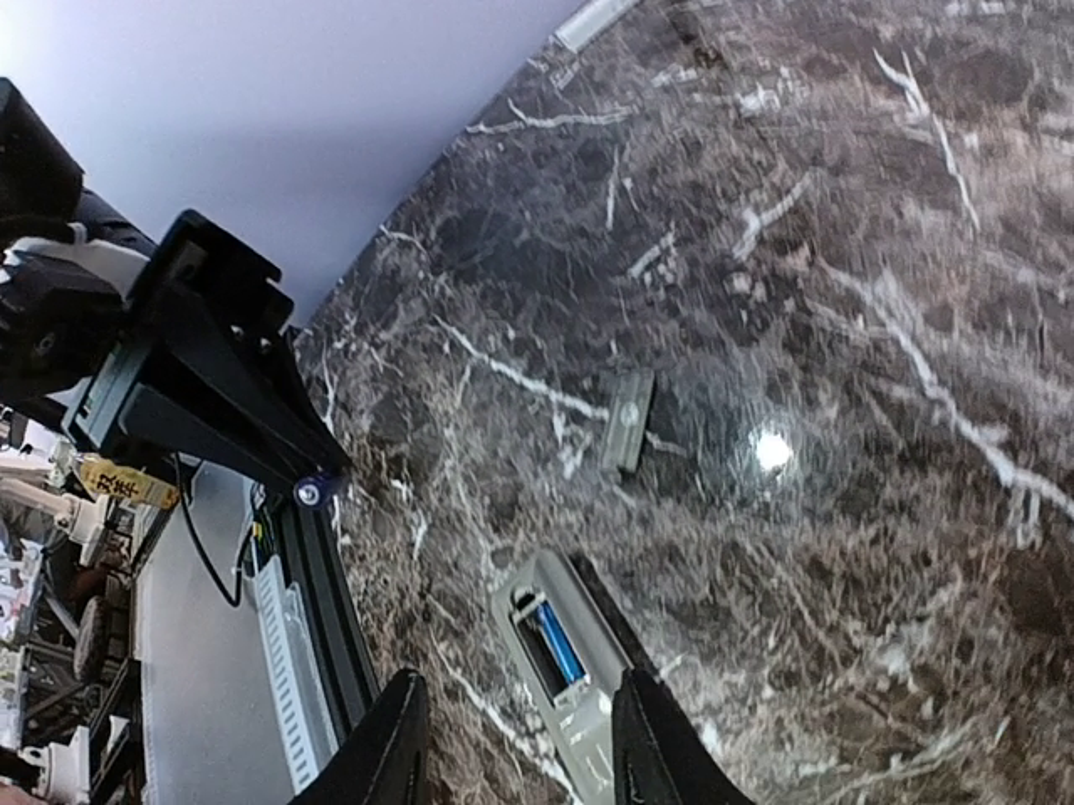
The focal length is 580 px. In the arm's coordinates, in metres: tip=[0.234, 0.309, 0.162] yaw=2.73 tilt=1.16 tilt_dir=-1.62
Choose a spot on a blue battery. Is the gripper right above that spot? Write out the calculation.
Blue battery: pixel (568, 663)
Where the gripper would land: (766, 701)
Gap right in the image: about -0.083 m
Gap up in the image: about 0.027 m
Image right, in the arm's axes = (cos(yaw), sin(yaw)) = (cos(2.73), sin(2.73)) = (-0.916, 0.400)
Image up, in the arm's axes = (-sin(yaw), cos(yaw)) = (-0.400, -0.916)
Move = gap right * image right + gap up * image up = -0.083 * (-0.916, 0.400) + 0.027 * (-0.400, -0.916) = (0.065, -0.058) m
Goal = tip + move = (0.234, 0.309) + (0.065, -0.058) = (0.299, 0.251) m
Distance to move = sqrt(0.065^2 + (-0.058)^2) = 0.087 m
Lined up (within 0.02 m)? 0.087 >= 0.02, so no
